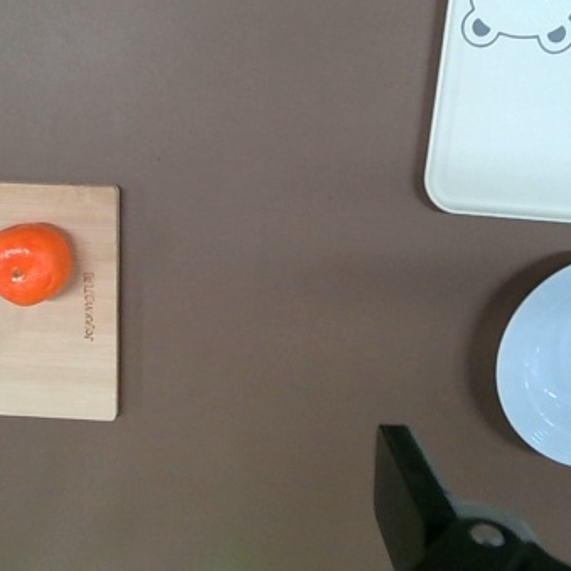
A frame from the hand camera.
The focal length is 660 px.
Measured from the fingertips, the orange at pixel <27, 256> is 17 in away.
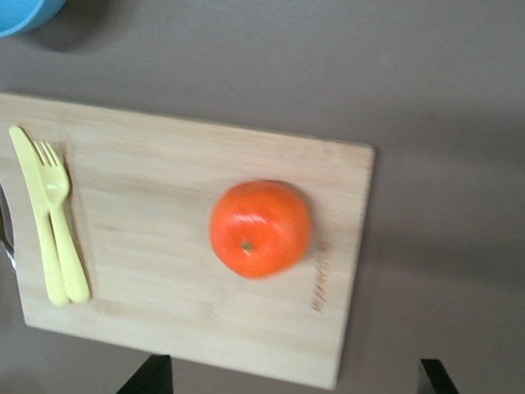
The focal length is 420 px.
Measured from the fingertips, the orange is 6 in away.
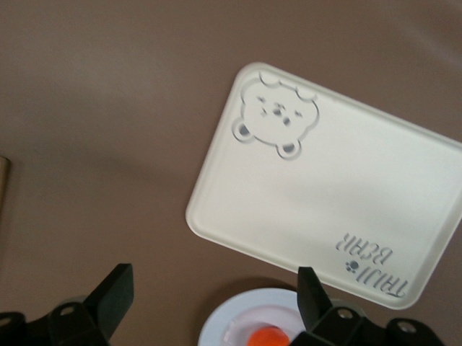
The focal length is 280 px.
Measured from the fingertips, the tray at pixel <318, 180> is 11 in away.
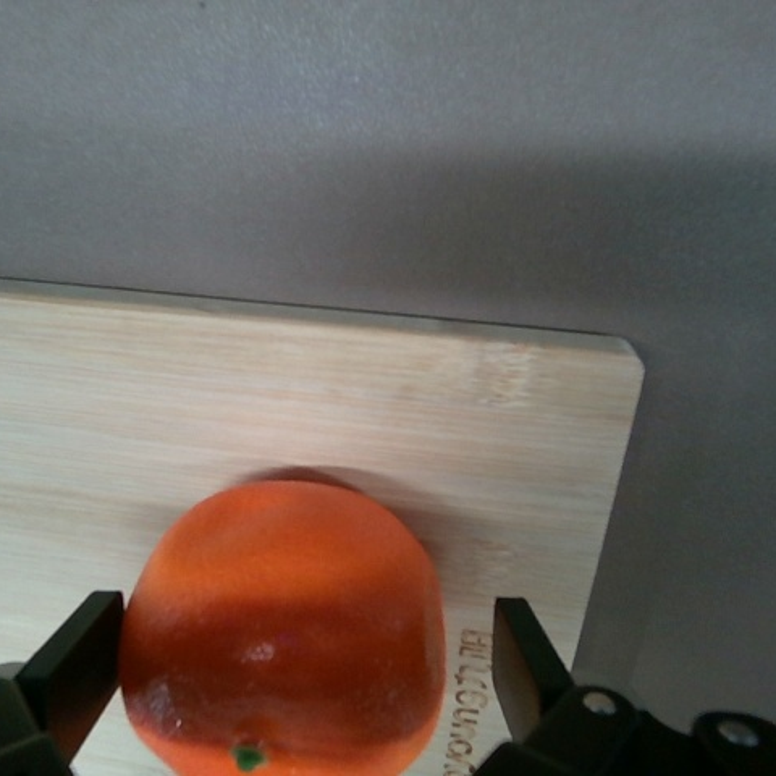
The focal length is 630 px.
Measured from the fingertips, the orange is 2 in away.
